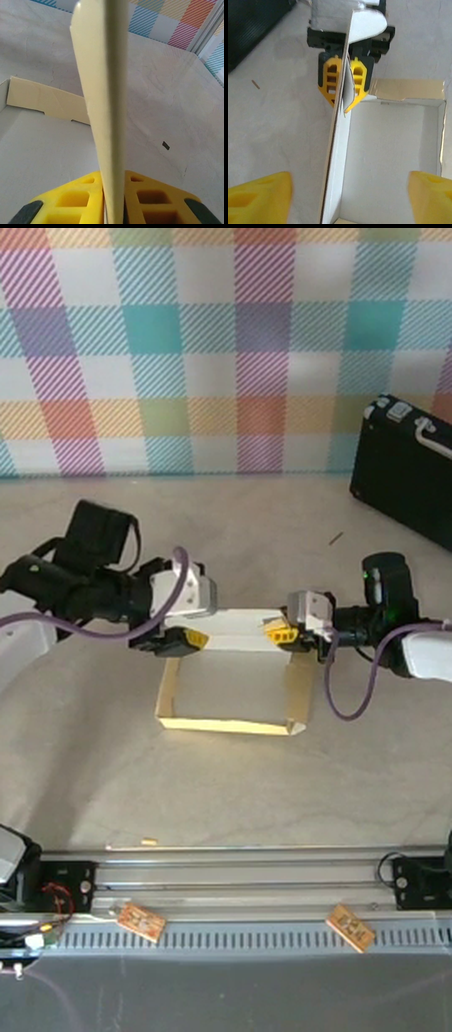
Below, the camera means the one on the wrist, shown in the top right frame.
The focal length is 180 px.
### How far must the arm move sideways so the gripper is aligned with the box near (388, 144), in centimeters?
6.7 right

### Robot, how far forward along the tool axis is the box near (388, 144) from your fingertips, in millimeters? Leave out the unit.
186

